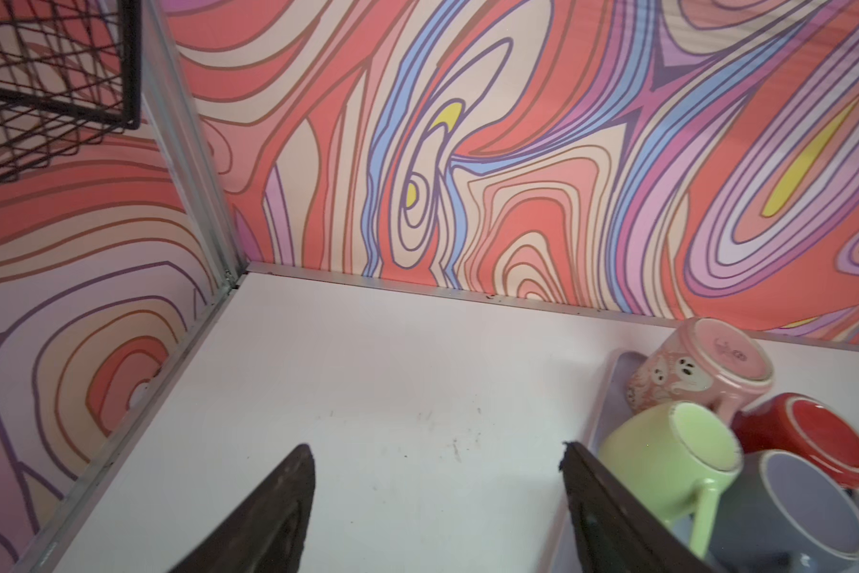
For someone standing in front of the camera and facing it, is the pink ceramic mug to their left or right?
=> left
If the robot shifts sideways to the camera's left, does it go away from or toward the pink ceramic mug?
=> away from
Which way should the camera pan to bring the lilac tray seen at (612, 412) to the centre of the view, left or right?
=> right
